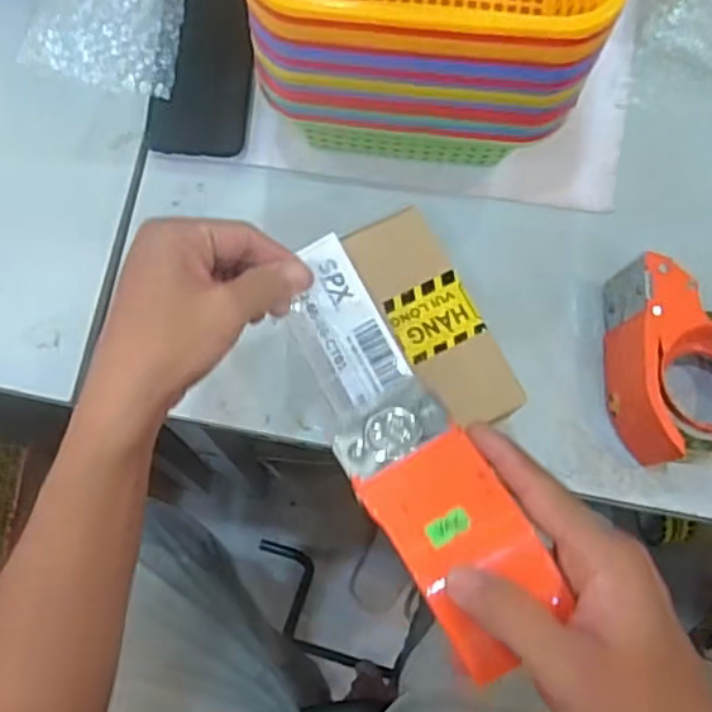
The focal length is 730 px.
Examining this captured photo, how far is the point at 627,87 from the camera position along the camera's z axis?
25.67 inches

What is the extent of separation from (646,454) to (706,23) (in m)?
0.350

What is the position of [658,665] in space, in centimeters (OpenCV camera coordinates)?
(11.9, 12.5, 27.8)

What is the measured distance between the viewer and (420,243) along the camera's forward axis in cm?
50.7

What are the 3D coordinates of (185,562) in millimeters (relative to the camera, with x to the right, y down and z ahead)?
(-168, 206, 676)

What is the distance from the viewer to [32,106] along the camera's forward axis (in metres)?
0.647

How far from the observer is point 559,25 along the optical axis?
1.554ft

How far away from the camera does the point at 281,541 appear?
4.003 ft

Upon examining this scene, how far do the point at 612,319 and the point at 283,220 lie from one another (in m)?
0.270

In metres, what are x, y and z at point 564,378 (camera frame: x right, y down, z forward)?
(0.161, 0.025, 0.582)

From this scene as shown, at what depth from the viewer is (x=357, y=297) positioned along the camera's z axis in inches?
18.80

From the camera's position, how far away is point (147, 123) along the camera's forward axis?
0.627 metres

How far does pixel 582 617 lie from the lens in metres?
0.290

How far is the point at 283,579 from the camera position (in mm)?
1143

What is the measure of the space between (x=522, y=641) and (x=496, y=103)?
1.245 ft
